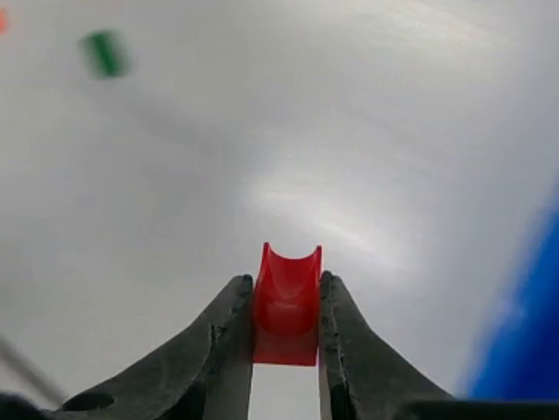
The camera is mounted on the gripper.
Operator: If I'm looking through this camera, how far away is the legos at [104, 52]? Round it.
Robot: 47 centimetres
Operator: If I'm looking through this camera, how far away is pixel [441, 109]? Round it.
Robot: 33 centimetres
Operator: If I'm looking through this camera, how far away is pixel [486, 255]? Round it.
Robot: 32 centimetres
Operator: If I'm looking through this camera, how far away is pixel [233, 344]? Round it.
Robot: 10 centimetres
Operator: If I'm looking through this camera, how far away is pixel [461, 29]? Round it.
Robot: 32 centimetres
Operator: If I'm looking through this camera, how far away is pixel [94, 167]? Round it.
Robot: 49 centimetres
